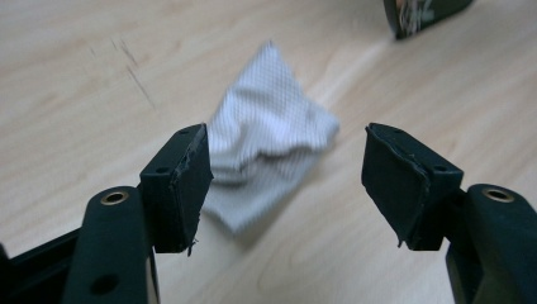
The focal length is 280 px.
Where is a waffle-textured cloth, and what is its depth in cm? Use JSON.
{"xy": [271, 129], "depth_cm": 17.4}
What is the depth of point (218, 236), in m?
0.165
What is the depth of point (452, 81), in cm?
23.9
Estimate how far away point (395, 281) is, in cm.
15.2
